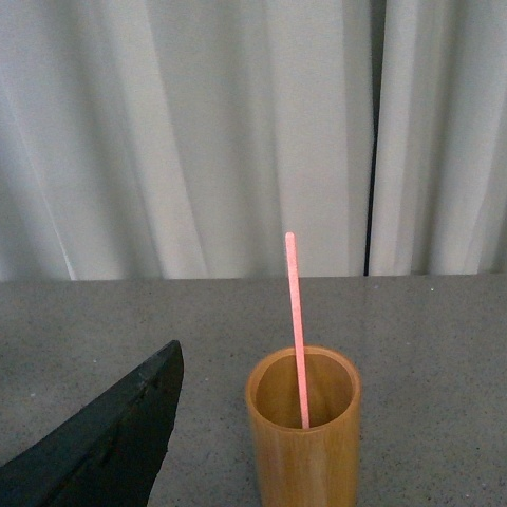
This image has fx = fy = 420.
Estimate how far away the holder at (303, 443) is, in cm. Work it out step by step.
Real size ≈ 7.1 cm
Opposite edges: (251, 426), (359, 426)
Apparent size = 359 − 251 = 108 px
Distance from the camera = focal length × real size / apparent size = 420 × 7.1 / 108 = 27.6 cm
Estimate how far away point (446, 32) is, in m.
0.498
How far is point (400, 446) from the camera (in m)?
0.393
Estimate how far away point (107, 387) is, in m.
0.465
